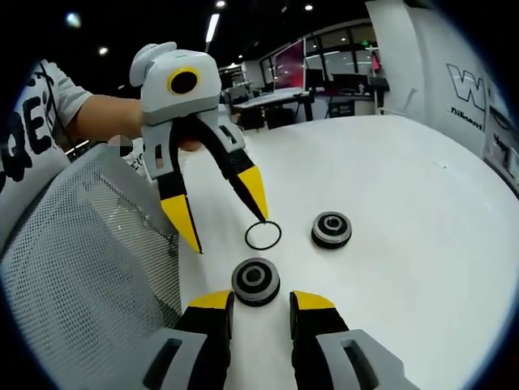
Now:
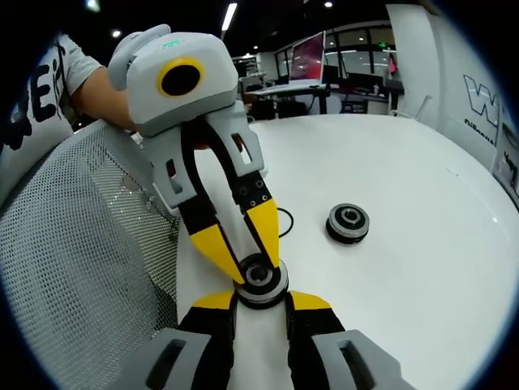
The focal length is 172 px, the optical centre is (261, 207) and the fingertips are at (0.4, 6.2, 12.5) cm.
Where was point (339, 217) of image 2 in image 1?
[322, 225]
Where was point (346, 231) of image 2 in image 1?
[329, 238]
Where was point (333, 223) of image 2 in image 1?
[317, 232]
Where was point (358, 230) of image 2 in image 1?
[340, 236]
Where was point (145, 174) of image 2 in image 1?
[140, 195]
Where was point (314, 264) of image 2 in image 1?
[302, 269]
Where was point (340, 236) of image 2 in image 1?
[324, 243]
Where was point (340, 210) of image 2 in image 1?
[322, 218]
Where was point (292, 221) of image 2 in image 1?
[280, 232]
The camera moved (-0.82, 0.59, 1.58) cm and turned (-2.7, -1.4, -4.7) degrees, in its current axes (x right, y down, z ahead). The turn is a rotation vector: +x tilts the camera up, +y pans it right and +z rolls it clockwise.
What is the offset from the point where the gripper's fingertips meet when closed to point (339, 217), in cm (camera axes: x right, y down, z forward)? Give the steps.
In image 1: (322, 225)
Lens distortion: too large to triangulate
Depth by eye ≈ 14.9 cm
Right of the camera ≈ 7.3 cm
Down from the camera ≈ 0.9 cm
From the fingertips = (right, down, depth) − fingertips = (7.3, 0.9, 14.9) − (0.4, 6.2, 12.5) = (6.9, -5.3, 2.4) cm
Would the fingertips close on that exact spot? no
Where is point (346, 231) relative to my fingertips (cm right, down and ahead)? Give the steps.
In image 1: (329, 238)
Lens distortion: too large to triangulate
Depth by eye ≈ 13.5 cm
Right of the camera ≈ 7.4 cm
Down from the camera ≈ 2.1 cm
From the fingertips = (right, down, depth) − fingertips = (7.4, 2.1, 13.5) − (0.4, 6.2, 12.5) = (7.0, -4.1, 1.0) cm
Would the fingertips close on that exact spot? no
